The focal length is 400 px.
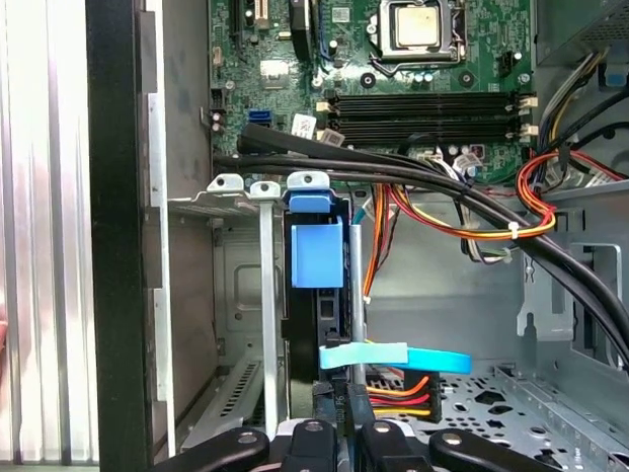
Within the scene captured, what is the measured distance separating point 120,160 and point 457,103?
9.64 inches

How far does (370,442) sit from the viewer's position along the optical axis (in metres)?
0.103

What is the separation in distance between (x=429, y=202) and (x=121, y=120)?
23.7 cm

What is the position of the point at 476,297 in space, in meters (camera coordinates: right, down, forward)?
(0.131, 0.049, 0.320)

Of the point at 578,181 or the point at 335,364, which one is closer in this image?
the point at 335,364

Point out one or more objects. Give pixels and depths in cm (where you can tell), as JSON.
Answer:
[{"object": "flat light-blue data cable", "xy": [398, 357]}, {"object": "disk", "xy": [316, 252], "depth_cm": 16.5}]

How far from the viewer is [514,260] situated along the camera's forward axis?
320 millimetres

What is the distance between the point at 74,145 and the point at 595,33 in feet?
1.278

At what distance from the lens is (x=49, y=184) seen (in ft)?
1.059

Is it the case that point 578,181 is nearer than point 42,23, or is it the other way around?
point 578,181

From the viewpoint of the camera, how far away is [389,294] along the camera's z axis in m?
0.320

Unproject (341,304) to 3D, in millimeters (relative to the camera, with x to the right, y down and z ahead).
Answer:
(12, 30, 173)

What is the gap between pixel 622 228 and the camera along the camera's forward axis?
215 millimetres

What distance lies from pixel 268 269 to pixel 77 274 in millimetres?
232

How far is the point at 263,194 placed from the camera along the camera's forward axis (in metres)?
0.165

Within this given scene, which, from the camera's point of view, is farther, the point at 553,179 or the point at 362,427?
the point at 553,179

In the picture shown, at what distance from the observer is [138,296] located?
0.149 meters

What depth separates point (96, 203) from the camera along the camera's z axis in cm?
14.9
